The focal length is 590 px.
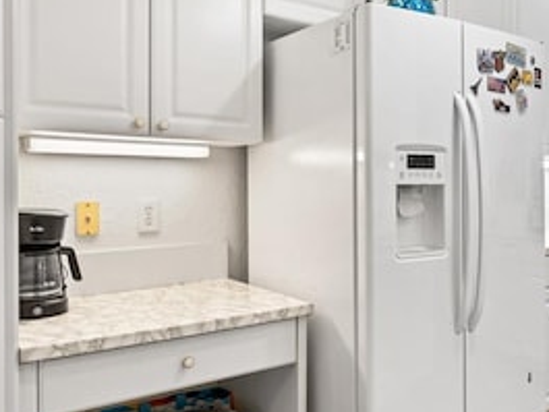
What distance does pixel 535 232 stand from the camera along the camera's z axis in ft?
7.01

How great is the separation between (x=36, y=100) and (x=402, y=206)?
3.79 feet

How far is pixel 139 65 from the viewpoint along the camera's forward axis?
6.50 feet

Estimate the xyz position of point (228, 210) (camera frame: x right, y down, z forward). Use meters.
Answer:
(-0.17, 0.01, 2.49)

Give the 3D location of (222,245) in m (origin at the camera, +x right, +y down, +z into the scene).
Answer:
(-0.19, 0.16, 2.48)

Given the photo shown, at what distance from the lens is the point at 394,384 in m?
1.81

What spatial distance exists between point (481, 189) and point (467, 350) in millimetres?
555

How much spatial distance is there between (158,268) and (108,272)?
18 cm

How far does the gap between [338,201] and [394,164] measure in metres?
0.22

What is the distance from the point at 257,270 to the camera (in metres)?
2.34

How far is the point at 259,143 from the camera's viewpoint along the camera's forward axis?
2.28 meters

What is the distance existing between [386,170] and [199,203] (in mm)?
918

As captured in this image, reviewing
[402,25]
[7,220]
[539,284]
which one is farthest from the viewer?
[539,284]

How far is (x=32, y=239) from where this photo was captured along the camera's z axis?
1819mm

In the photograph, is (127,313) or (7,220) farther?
(127,313)

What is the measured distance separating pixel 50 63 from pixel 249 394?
132 cm

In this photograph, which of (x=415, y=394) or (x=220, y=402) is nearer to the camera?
(x=415, y=394)

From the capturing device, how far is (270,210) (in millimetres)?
2268

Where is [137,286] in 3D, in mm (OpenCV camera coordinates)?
(-487, 297, 2317)

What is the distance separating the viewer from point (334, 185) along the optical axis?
74.4 inches

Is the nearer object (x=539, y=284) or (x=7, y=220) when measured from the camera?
(x=7, y=220)

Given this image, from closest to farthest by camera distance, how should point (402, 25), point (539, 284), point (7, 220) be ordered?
point (7, 220) → point (402, 25) → point (539, 284)

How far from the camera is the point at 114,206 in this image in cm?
230
